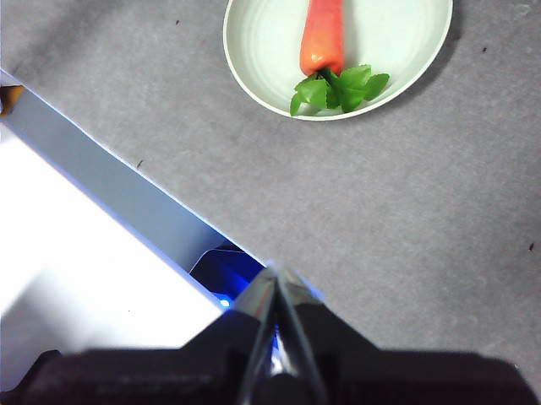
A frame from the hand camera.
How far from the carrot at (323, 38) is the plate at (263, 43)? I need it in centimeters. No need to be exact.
8 cm
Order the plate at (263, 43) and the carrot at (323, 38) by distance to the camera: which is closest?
the carrot
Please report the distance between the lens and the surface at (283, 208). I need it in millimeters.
339 mm
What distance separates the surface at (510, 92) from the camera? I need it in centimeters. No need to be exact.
31 cm
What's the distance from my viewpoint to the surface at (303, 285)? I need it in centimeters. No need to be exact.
11 cm
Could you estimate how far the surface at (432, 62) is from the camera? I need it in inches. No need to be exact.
13 in
